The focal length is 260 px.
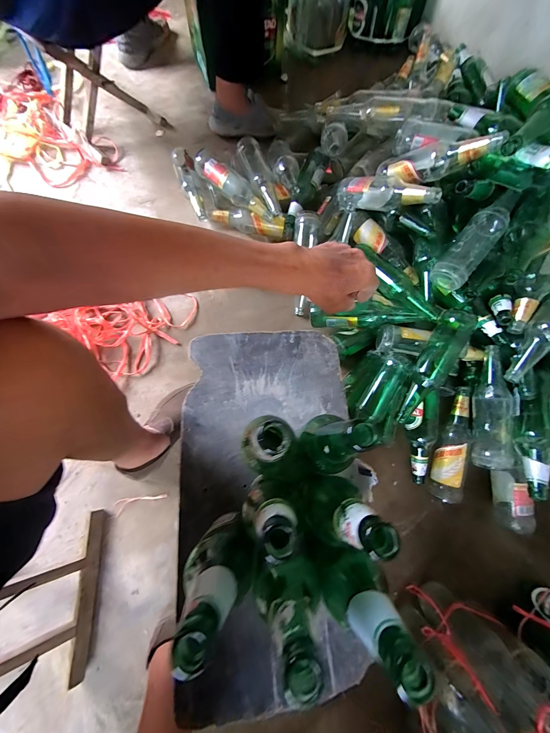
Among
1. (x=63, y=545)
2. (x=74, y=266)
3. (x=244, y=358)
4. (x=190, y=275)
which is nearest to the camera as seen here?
(x=74, y=266)

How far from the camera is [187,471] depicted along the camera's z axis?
1.434ft

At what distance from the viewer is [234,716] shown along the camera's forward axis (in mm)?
353

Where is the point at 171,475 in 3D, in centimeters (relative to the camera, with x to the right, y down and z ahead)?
(-25.2, 26.5, 64.0)

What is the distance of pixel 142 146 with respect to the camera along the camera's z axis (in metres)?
0.949

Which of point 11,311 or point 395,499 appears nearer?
point 11,311

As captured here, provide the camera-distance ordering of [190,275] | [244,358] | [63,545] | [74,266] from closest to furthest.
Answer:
[74,266]
[190,275]
[244,358]
[63,545]

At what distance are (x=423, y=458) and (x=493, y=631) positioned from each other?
30.8 cm

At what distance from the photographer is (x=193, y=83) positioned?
1.065 m

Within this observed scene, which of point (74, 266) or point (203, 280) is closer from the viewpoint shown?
point (74, 266)

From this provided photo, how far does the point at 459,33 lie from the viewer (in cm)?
86.6

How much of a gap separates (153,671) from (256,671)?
0.229m

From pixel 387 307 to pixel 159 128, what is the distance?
1054mm

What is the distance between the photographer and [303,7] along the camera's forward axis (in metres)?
1.029

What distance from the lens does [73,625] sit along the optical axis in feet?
1.732

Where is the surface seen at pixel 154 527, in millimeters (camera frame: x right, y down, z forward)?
(-282, 375, 613)

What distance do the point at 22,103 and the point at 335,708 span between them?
6.501 feet

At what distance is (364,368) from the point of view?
2.183ft

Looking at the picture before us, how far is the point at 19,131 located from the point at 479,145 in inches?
54.55

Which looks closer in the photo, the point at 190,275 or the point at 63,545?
the point at 190,275

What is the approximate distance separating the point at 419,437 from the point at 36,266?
725mm

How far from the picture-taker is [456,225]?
70.6 centimetres

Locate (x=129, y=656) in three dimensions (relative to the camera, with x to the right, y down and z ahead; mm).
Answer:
(-306, 610, 553)
